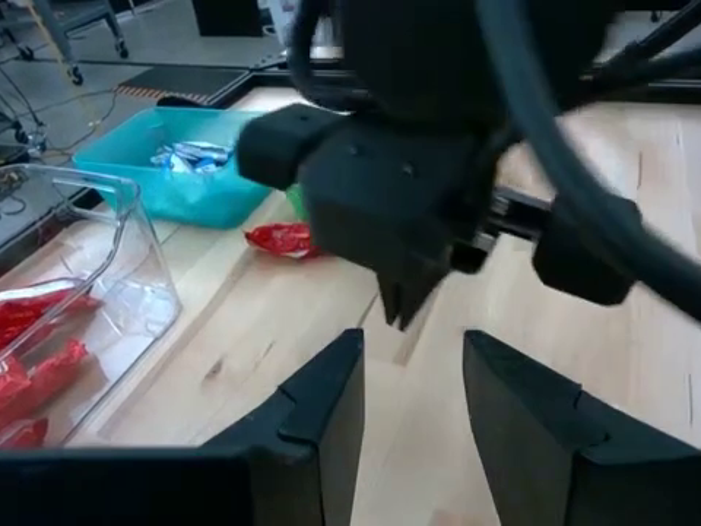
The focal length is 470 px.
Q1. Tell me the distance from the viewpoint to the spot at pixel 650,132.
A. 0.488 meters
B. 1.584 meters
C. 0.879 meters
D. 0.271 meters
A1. A. 0.488 meters

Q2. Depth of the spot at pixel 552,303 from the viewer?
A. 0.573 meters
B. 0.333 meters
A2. B. 0.333 meters

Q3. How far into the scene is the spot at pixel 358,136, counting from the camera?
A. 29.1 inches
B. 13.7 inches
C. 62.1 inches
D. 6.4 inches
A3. D. 6.4 inches

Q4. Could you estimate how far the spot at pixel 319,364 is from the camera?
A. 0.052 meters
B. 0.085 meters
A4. B. 0.085 meters

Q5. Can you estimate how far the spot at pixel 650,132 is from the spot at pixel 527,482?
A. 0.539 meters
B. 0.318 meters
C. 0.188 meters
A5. A. 0.539 meters

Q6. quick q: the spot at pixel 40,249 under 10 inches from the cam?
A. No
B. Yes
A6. A. No

